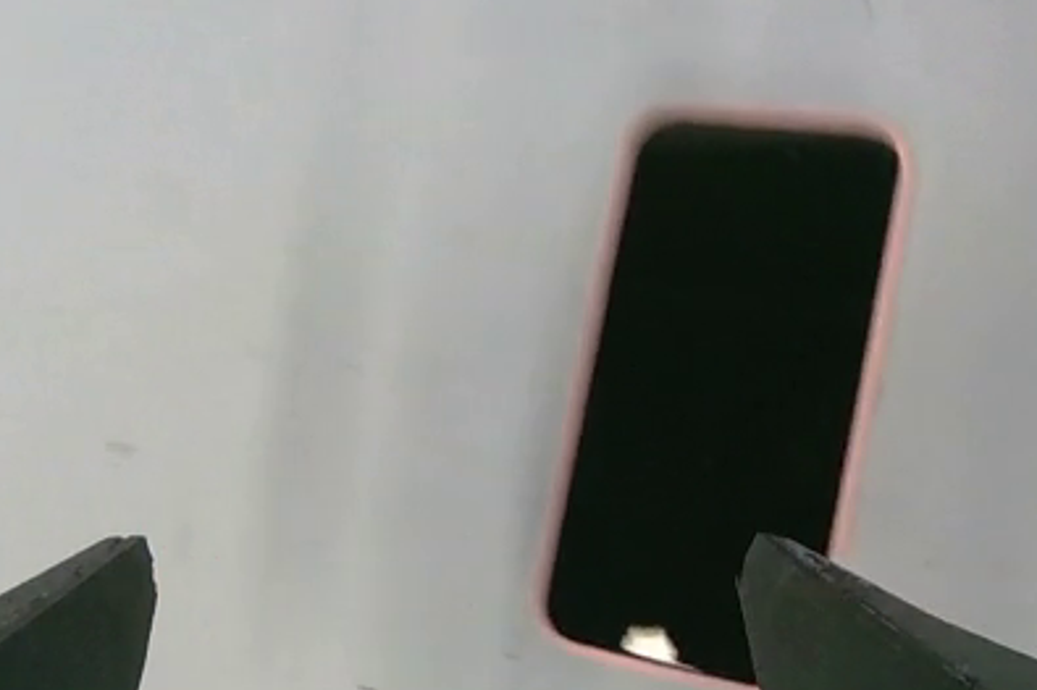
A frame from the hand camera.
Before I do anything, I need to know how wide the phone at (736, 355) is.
0.072 meters

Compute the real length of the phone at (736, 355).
0.147 meters

